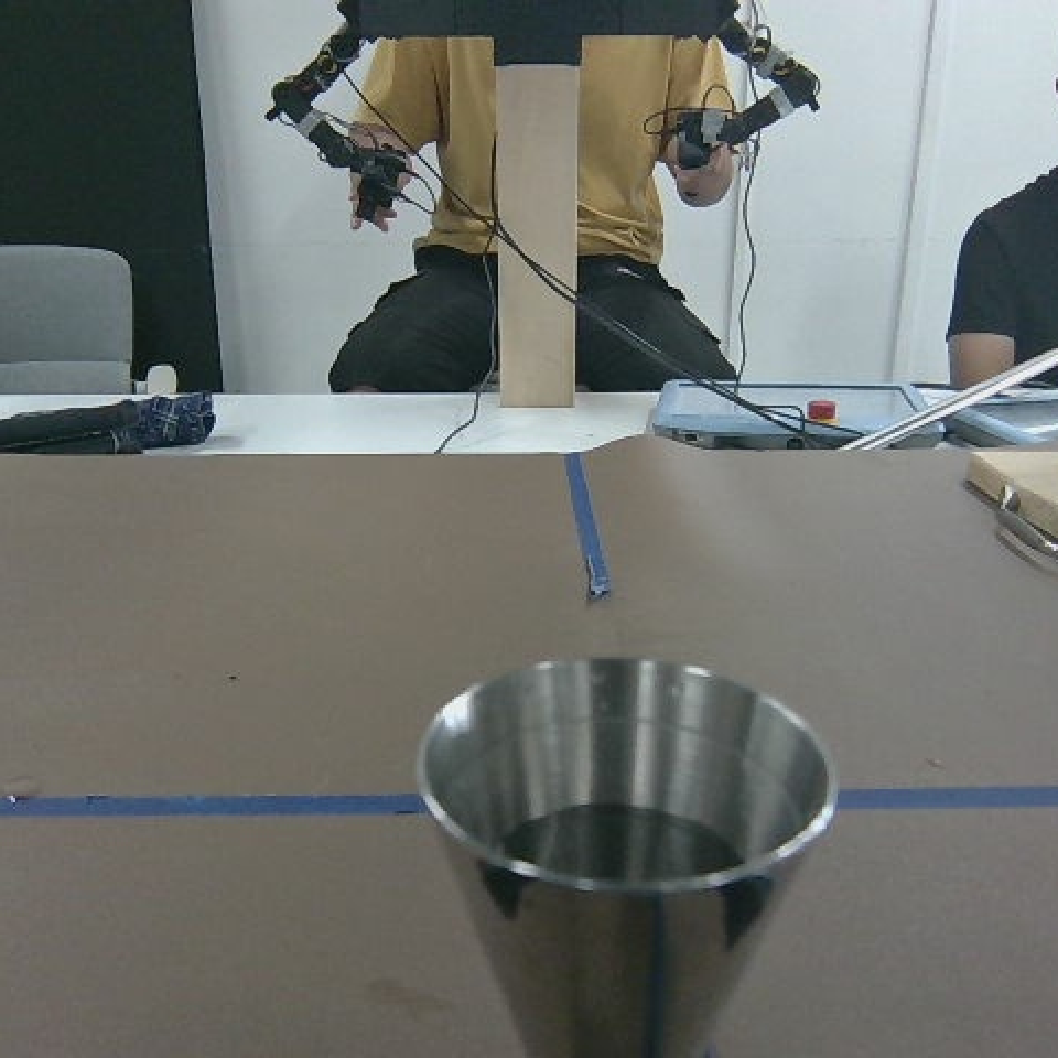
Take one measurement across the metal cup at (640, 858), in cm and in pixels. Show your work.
Actual size ≈ 3.6 cm
Edges: (450, 858), (796, 858)
Size in pixels = 796 - 450 = 346 px
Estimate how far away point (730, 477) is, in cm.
63.1
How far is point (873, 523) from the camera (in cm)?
54.9
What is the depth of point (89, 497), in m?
0.597
